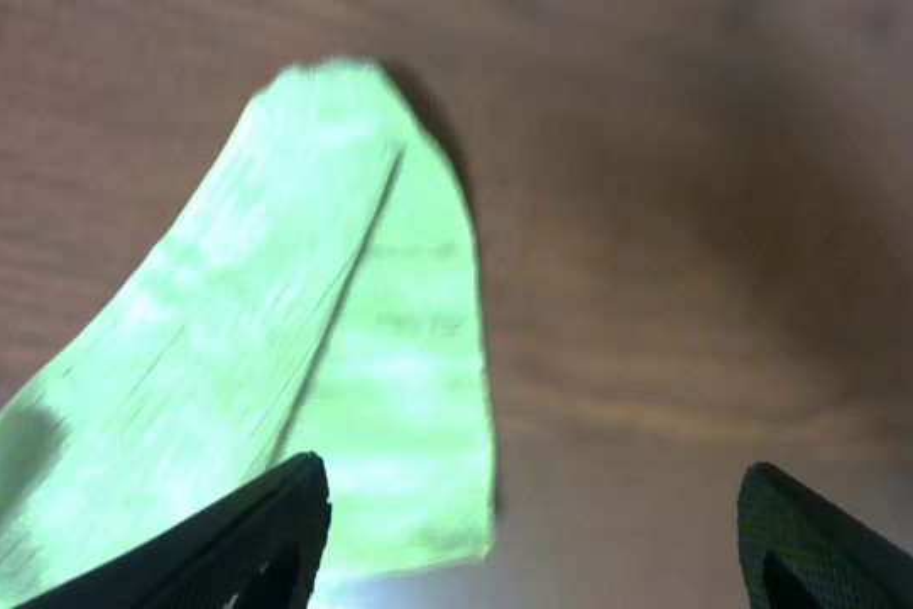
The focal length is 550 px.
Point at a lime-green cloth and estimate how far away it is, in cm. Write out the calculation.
Position in the image: (283, 340)
Opposite edges: (72, 340), (477, 310)
Apparent span = sqrt((477 - 72)**2 + (340 - 310)**2) = 406 px
Real span ~ 19.8 cm
Distance from the camera = focal length * real span / apparent span = 550 * 19.8 / 406 = 26.8 cm
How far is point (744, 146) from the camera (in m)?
0.316
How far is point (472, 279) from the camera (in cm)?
28.9
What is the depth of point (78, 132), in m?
0.279
